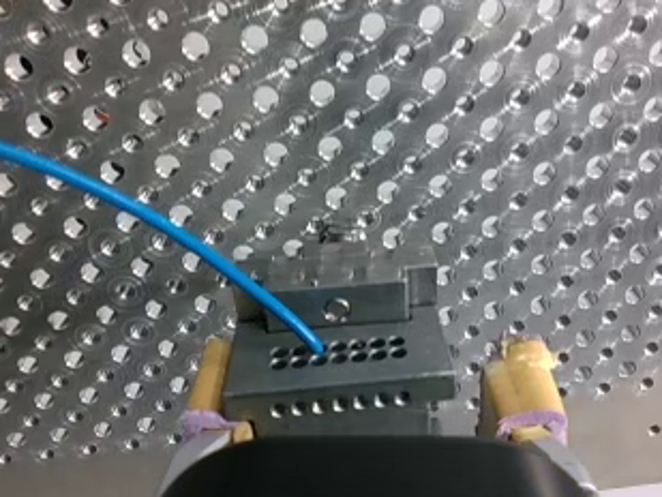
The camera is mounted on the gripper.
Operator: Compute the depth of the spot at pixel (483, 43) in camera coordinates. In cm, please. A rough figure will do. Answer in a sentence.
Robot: The spot at pixel (483, 43) is at a depth of 22 centimeters.
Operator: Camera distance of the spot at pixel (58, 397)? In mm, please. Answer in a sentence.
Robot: The estimated depth of the spot at pixel (58, 397) from the camera is 290 millimeters.
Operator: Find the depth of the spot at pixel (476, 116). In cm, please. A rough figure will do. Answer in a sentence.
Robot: The range from the camera to the spot at pixel (476, 116) is 23 centimeters.
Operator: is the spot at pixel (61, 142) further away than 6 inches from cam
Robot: yes
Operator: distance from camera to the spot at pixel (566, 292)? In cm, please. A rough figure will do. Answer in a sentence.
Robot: The spot at pixel (566, 292) has a depth from the camera of 27 centimeters.
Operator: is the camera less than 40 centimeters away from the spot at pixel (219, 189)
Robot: yes
